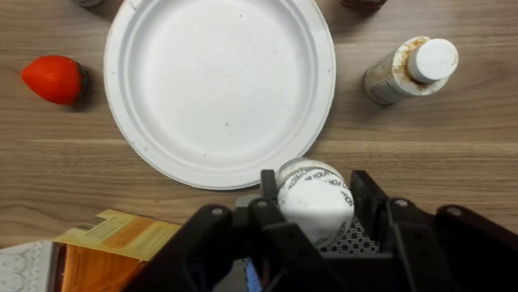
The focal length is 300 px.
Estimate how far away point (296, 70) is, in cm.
28.7
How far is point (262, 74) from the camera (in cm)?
29.1
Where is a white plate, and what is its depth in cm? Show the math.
Pixel: (220, 72)
Edge pixels: (107, 94), (333, 94)
Size in pixels = 333 - 107 = 226 px
Real size ≈ 21.2 cm
Distance from the camera = focal length × real size / size in pixels = 300 × 21.2 / 226 = 28.1 cm
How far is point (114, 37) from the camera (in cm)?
27.7
